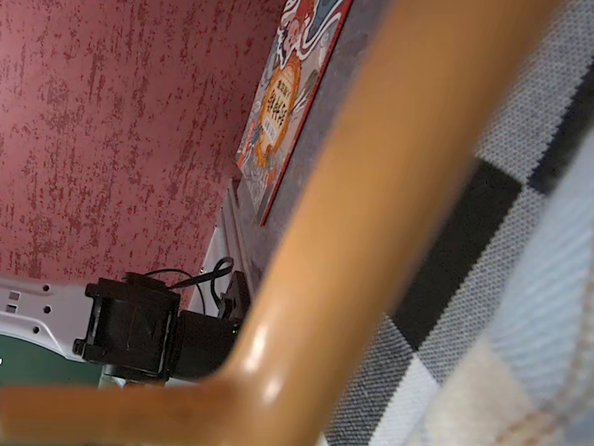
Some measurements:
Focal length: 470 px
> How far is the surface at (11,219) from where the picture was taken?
0.650 m
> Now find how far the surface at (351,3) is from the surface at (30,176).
0.485 m
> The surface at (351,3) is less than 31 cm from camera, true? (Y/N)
N
